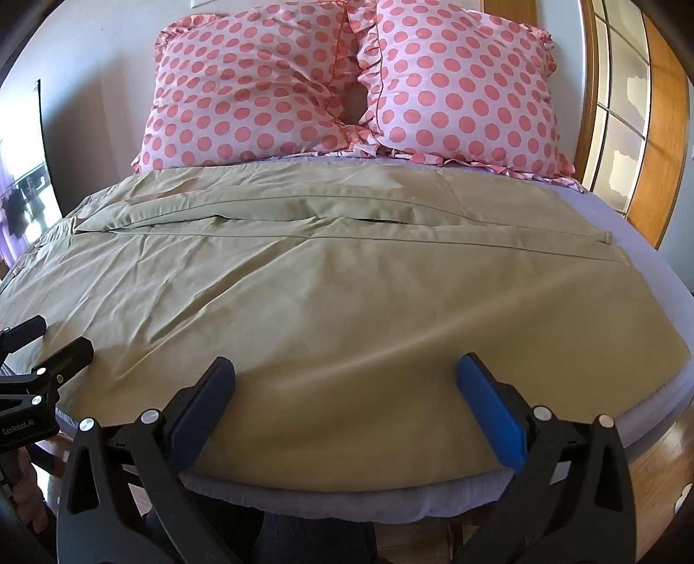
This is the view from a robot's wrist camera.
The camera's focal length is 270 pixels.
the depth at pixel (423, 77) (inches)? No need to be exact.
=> 13 inches
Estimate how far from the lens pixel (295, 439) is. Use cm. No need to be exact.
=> 11 centimetres
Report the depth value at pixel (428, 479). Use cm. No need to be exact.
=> 9 centimetres
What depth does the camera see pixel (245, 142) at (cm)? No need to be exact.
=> 40 centimetres
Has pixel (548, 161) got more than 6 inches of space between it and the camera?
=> Yes
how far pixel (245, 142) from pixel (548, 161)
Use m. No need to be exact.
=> 0.59 metres
